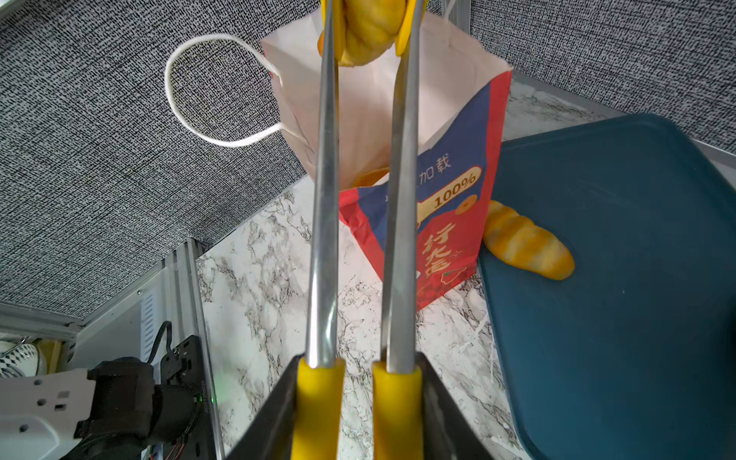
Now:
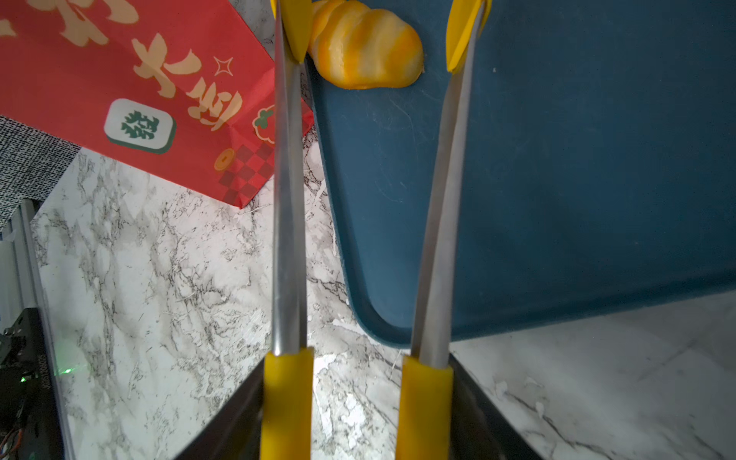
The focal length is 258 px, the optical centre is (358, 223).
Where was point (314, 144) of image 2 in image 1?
[473, 290]
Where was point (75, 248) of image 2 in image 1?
[242, 297]
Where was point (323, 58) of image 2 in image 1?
[499, 246]
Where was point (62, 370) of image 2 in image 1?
[220, 400]
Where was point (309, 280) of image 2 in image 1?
[469, 396]
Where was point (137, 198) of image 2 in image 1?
[306, 276]
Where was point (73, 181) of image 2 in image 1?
[243, 241]
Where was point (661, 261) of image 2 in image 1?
out of view
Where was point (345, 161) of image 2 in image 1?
[503, 314]
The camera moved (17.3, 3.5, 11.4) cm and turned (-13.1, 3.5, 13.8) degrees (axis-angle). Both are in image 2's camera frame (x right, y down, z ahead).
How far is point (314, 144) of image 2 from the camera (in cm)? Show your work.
Match in image 1: (473, 290)
Lens distortion: small
Corrected for the turn = (473, 290) rotated by (13.1, -3.5, -13.8) degrees = (458, 203)
Shift in x = 458 − 314 = 144 px
Pixels from centre = 458 − 358 = 100 px
Depth = (focal length × move right − pixels from centre × move ahead) ÷ shift = (258 × 17.3 − 100 × 11.4) ÷ 144 = (4463.4 − 1140) ÷ 144 = 3323.4 ÷ 144 = 23.1 cm
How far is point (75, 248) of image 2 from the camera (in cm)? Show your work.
Match in image 1: (242, 297)
Lens distortion: small
Corrected for the turn = (242, 297) rotated by (13.1, -3.5, -13.8) degrees = (243, 264)
Shift in x = 243 − 75 = 168 px
Pixels from centre = 243 − 358 = -115 px
Depth = (focal length × move right − pixels from centre × move ahead) ÷ shift = (258 × 17.3 − (-115) × 11.4) ÷ 168 = (4463.4 − (-1311)) ÷ 168 = 5774.4 ÷ 168 = 34.4 cm
